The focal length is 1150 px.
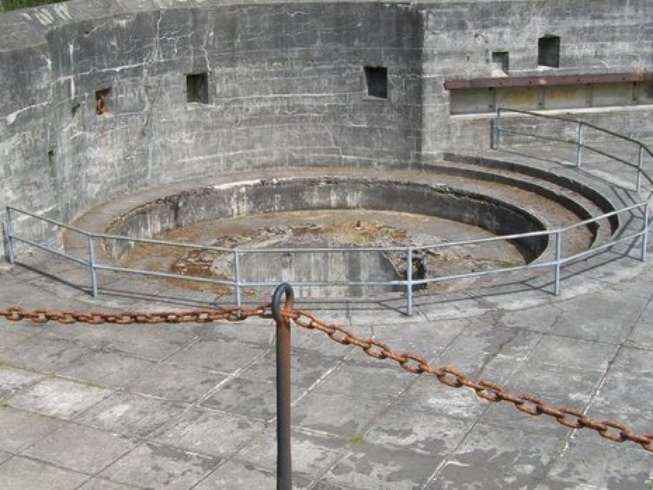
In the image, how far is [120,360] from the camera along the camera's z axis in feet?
26.4

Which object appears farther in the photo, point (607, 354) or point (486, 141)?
point (486, 141)

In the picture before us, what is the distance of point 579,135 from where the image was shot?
1272 cm

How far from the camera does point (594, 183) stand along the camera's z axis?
40.9ft

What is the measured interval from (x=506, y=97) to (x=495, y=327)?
643cm

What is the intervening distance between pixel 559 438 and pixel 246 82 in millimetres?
8139

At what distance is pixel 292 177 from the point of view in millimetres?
14040

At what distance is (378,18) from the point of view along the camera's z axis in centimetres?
1381

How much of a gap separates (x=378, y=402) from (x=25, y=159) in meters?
4.93

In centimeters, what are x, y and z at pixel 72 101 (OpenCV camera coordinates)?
(-264, -149, 1181)

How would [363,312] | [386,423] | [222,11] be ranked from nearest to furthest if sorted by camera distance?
[386,423]
[363,312]
[222,11]

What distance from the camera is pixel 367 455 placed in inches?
262

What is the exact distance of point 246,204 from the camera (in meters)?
13.9

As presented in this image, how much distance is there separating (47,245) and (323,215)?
3.92 meters

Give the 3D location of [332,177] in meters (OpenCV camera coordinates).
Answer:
(0.07, -0.83, 14.04)

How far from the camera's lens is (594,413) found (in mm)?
7246

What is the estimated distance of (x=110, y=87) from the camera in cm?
1253

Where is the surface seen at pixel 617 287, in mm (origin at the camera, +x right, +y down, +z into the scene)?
(2379, 343, 9464)

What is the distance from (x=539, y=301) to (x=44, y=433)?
4.13m

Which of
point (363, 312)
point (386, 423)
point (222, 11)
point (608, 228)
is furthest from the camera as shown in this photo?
point (222, 11)

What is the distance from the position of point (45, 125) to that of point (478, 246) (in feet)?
15.9

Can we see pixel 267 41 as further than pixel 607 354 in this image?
Yes

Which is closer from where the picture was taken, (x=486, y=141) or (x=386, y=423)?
(x=386, y=423)
